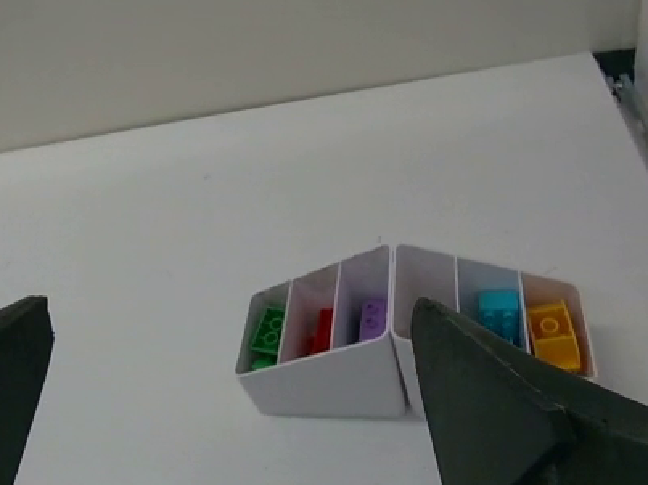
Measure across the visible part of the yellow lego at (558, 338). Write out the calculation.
Real size ≈ 3.3 cm
Edge pixels: (532, 345), (574, 335)
Size in pixels = √((574 − 532)² + (345 − 335)²) = 43 px
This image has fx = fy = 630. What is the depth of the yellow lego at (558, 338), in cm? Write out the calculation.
Distance = focal length × real size ÷ size in pixels = 630 × 3.3 ÷ 43 = 48.3 cm
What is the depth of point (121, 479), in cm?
59.8
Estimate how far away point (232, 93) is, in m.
0.951
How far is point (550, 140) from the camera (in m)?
0.731
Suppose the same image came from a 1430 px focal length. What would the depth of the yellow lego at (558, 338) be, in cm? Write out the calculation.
Distance = focal length × real size ÷ size in pixels = 1430 × 3.3 ÷ 43 = 109.7 cm
